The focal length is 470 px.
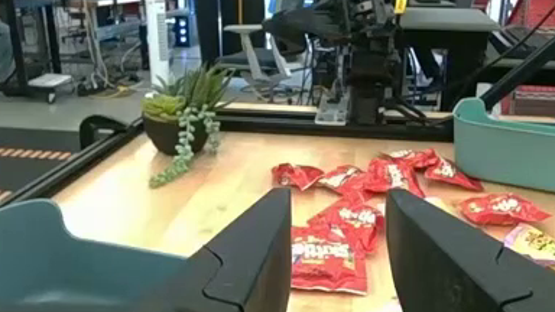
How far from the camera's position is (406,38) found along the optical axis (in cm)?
116.3

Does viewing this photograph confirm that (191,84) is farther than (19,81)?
No

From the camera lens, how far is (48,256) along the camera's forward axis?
38.6 cm

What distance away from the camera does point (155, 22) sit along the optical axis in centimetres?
399.2

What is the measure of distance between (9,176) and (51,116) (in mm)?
1237

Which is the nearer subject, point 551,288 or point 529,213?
point 551,288

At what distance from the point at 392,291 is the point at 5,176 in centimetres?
284.4

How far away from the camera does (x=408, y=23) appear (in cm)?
117.8

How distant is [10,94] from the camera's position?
14.334ft

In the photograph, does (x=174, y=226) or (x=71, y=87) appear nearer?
(x=174, y=226)

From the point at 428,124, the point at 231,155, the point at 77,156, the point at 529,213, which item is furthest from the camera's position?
the point at 428,124

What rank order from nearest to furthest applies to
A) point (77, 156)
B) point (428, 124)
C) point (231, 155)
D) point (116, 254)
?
point (116, 254) → point (77, 156) → point (231, 155) → point (428, 124)

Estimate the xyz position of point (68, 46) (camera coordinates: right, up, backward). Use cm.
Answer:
(-203.0, 107.0, -462.0)

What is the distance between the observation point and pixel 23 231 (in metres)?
0.376

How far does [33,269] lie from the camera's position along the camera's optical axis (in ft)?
1.255

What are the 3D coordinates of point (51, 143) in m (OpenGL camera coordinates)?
(-1.508, 0.088, -3.221)

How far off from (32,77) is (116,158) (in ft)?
14.060

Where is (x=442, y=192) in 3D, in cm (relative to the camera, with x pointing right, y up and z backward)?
(20.0, -4.4, -55.8)

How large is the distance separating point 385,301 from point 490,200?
0.692 ft

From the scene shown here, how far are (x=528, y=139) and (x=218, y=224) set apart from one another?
37.0cm

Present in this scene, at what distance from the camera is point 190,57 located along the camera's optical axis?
473.1 cm

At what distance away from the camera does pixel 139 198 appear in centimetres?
55.8
